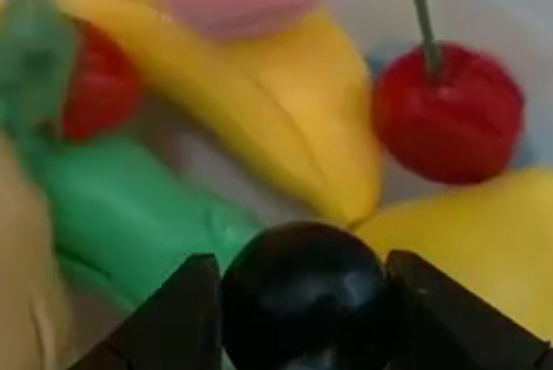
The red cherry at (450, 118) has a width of 25 millimeters.
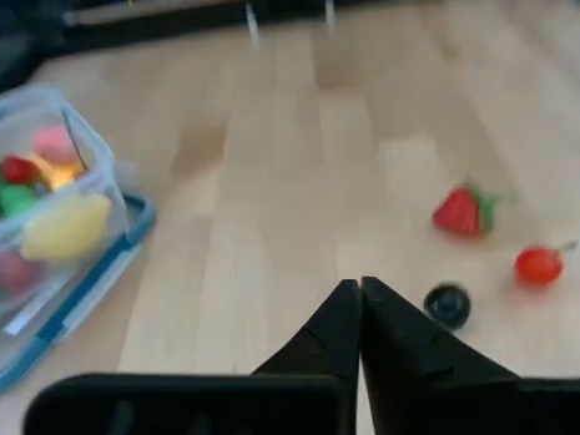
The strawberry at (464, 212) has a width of 35 millimeters.
